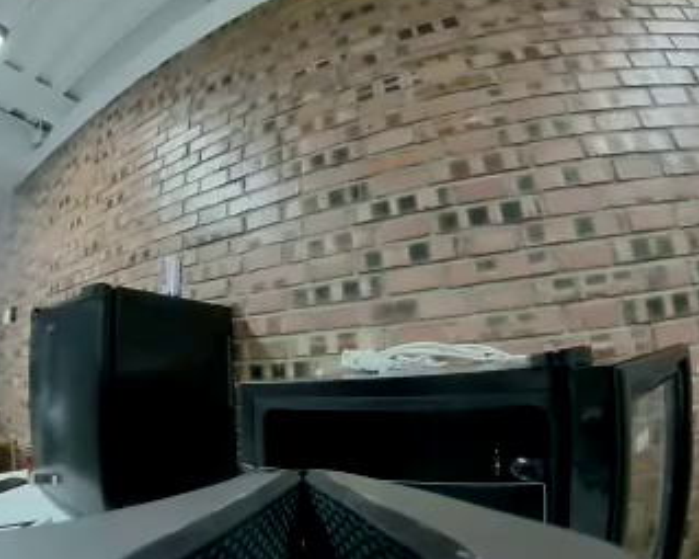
At which pixel can you see a fridge, and how far away, in inches?
Answer: (408, 428), 14.4 in
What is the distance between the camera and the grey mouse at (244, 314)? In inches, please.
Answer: Grey mouse not found
Which of these two is further from the camera: point (459, 336), point (226, 20)?
Answer: Point (226, 20)
